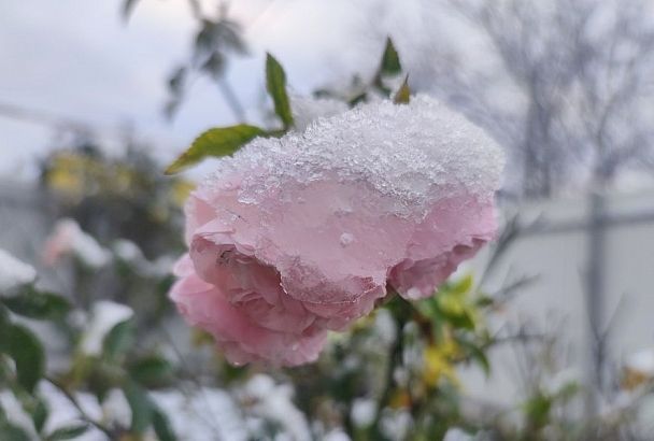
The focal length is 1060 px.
- Work out how far the green leaf located at (215,144) is from the camera's viewpoint. I need it in cm. Return JSON.
- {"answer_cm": 25.4}
